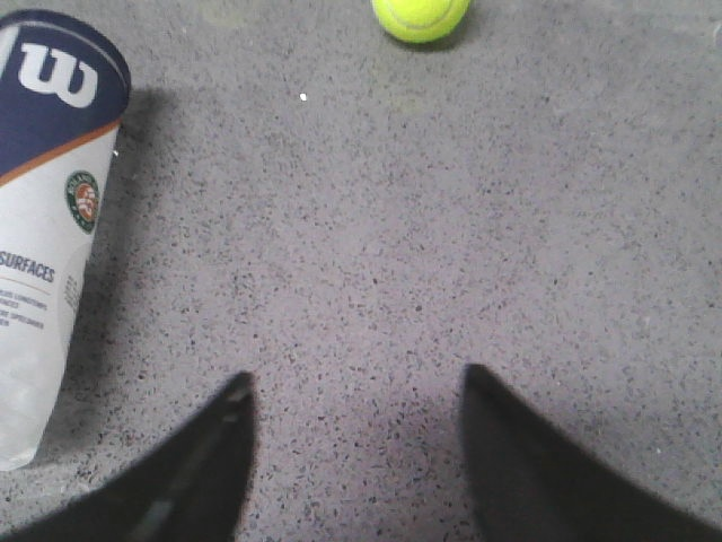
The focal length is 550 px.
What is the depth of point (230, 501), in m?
0.10
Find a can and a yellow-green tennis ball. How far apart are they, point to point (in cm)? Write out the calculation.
Can: pixel (63, 76), depth ~ 27.4 cm
Yellow-green tennis ball: pixel (414, 22), depth ~ 35.3 cm
Gap across the image ~ 19.0 cm
Depth gap = 35.3 - 27.4 = 7.9 cm
Straight-line distance = sqrt(gap across the image**2 + depth gap**2) = sqrt(19.0**2 + 7.9**2) = 20.6 cm
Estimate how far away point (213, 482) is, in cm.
8.5
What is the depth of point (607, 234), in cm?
30.6
